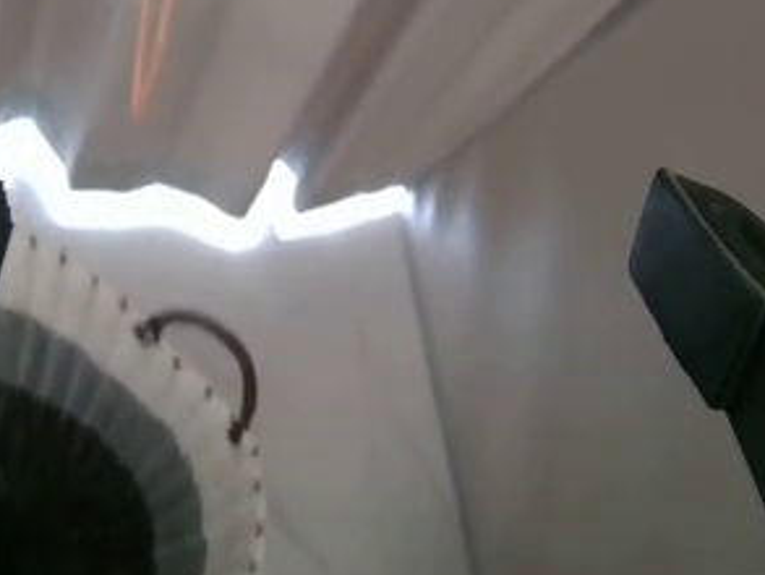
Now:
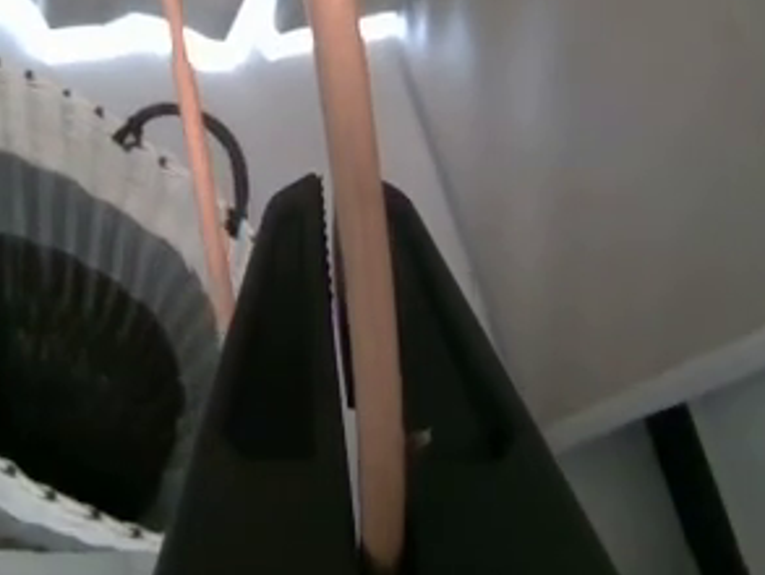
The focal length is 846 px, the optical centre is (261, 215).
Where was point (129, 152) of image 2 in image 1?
[146, 347]
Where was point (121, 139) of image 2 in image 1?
[140, 333]
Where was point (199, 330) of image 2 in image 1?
[184, 514]
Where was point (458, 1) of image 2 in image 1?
[466, 195]
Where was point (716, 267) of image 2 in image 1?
[691, 517]
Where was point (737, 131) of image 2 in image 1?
hidden
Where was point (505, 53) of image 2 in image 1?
[508, 257]
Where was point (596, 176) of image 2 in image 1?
[583, 398]
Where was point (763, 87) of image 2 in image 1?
hidden
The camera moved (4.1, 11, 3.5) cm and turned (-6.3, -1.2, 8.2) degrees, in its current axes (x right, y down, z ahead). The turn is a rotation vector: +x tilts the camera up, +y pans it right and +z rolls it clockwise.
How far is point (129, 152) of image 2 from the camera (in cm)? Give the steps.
Match in image 1: (146, 347)
Lens distortion: small
Corrected for the turn = (146, 347) rotated by (6.3, 1.2, -8.2) degrees = (178, 267)
Shift in y = 267 - 152 = 115 px
Pixels from centre = 267 - 215 = 52 px
Depth = (focal length * move down - pixels from centre * move ahead) / shift = (846 * 11 - 52 * 3.5) / 115 = (9306 - 182) / 115 = 9124 / 115 = 79.3 cm
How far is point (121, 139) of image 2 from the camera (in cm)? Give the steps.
Match in image 1: (140, 333)
Lens distortion: small
Corrected for the turn = (140, 333) rotated by (6.3, 1.2, -8.2) degrees = (170, 254)
Shift in y = 254 - 139 = 115 px
Pixels from centre = 254 - 215 = 39 px
Depth = (focal length * move down - pixels from centre * move ahead) / shift = (846 * 11 - 39 * 3.5) / 115 = (9306 - 136.5) / 115 = 9169.5 / 115 = 79.7 cm
